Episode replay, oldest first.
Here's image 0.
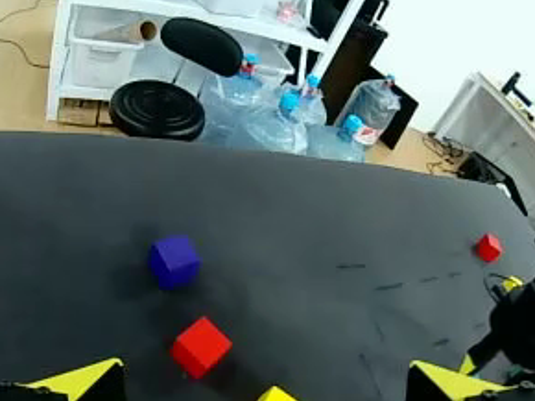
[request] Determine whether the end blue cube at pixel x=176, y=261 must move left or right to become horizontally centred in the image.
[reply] right
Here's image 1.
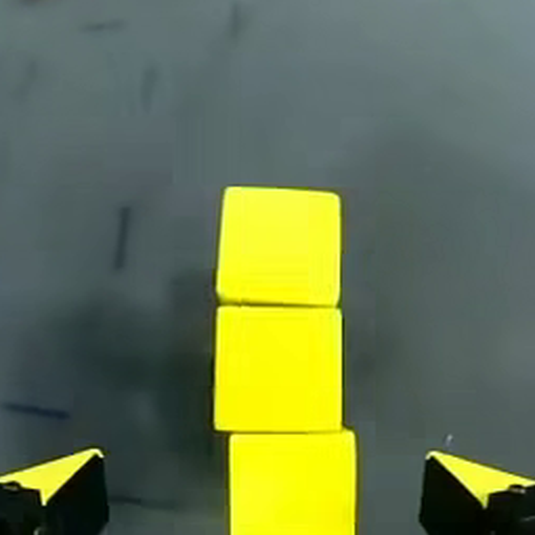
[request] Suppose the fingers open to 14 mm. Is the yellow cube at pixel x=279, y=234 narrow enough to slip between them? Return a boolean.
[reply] false
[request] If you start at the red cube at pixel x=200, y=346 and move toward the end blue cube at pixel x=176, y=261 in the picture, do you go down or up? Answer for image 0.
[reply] up
